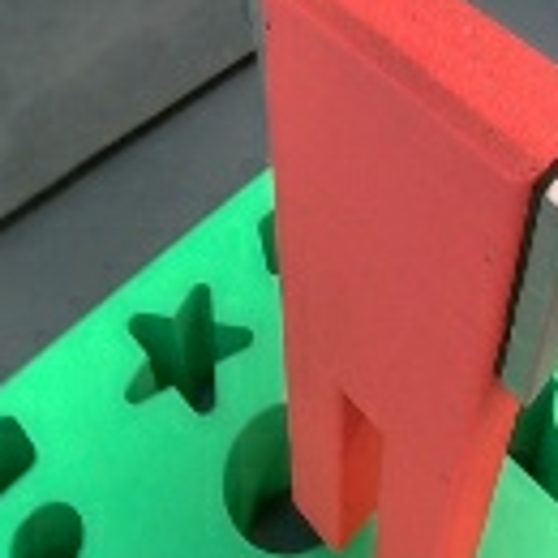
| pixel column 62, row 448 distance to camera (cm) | 27.6 |
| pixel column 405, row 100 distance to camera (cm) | 11.4 |
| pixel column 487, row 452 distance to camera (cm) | 15.1 |
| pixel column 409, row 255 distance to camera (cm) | 12.9 |
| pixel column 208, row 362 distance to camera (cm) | 34.0 |
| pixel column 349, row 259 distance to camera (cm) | 14.6 |
